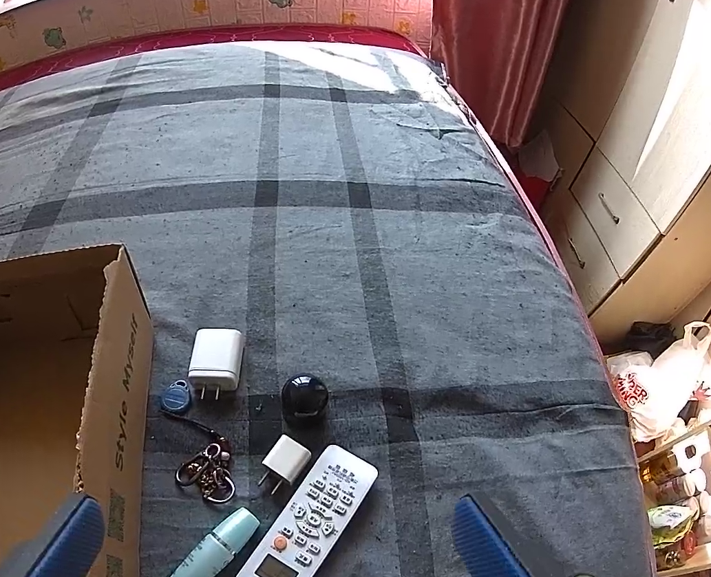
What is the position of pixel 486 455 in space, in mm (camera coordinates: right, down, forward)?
(117, 137, 333)

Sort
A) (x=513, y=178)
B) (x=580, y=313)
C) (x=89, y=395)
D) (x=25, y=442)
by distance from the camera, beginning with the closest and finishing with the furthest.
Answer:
(x=89, y=395) < (x=25, y=442) < (x=580, y=313) < (x=513, y=178)

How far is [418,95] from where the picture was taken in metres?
0.748

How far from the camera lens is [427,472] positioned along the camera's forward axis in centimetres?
32.1

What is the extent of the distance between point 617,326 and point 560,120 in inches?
26.45

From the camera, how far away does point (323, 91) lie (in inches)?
28.27

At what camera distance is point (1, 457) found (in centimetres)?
25.7

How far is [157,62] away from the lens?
28.84 inches

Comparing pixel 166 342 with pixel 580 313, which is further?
pixel 580 313

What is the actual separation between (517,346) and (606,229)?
0.885 metres

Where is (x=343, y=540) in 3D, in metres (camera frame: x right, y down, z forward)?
(-0.003, 0.187, 0.278)

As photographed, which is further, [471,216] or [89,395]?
[471,216]

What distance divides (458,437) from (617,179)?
1.031 m

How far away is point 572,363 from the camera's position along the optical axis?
0.408m

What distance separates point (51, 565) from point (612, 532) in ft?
1.382

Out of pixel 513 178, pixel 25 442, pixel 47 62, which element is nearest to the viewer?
pixel 25 442

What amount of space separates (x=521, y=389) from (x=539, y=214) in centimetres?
116.3

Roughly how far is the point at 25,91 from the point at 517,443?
111.2 cm

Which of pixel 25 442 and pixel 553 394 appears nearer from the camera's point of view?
pixel 25 442

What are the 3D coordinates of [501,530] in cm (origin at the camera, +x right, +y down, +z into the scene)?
(3.8, 5.6, 8.7)

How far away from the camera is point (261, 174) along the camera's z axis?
1.774 ft

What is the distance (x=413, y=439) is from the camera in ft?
1.110

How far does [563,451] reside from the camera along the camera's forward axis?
34.3 cm
